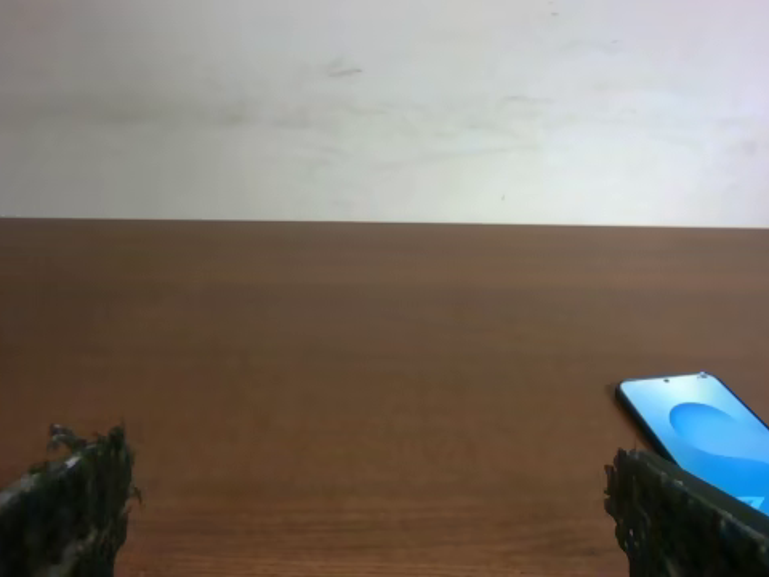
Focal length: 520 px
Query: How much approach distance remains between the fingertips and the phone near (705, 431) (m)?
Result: Around 0.19 meters
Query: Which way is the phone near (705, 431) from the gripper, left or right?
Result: Right
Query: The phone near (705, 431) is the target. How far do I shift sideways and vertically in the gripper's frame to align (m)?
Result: 0.21 meters to the right and 0.16 meters down
